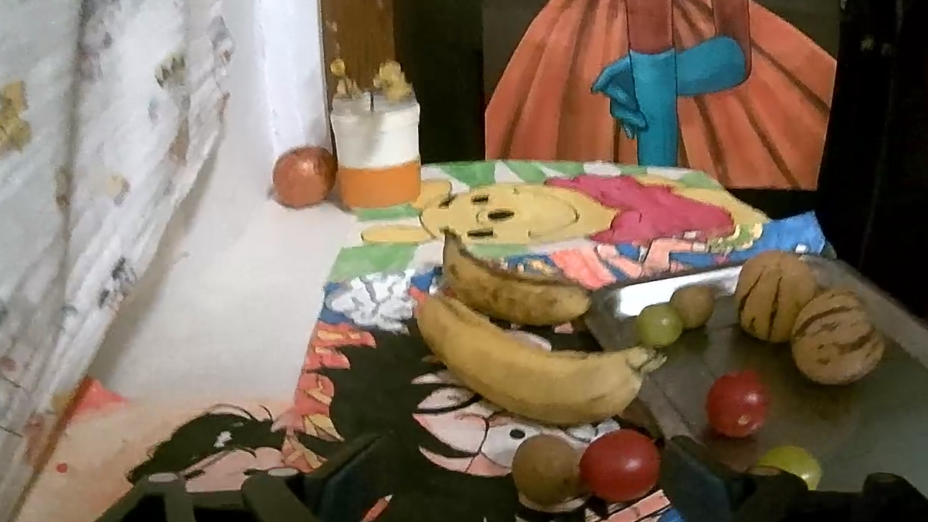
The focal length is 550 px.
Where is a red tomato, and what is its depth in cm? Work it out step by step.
Location: (619, 465)
Edge pixels: (607, 433), (634, 500)
Span in pixels = sqrt((634 - 607)**2 + (500 - 433)**2) = 72 px
Real span ~ 2.8 cm
Distance = focal length * real span / span in pixels = 550 * 2.8 / 72 = 21.4 cm
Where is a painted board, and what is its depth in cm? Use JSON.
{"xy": [668, 18], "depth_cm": 72.1}
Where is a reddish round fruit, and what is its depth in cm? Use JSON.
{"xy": [303, 176], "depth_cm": 49.1}
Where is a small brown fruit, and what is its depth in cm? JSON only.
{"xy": [694, 305], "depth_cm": 31.0}
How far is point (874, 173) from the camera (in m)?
0.876
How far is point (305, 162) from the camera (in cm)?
49.0
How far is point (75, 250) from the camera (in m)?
0.209
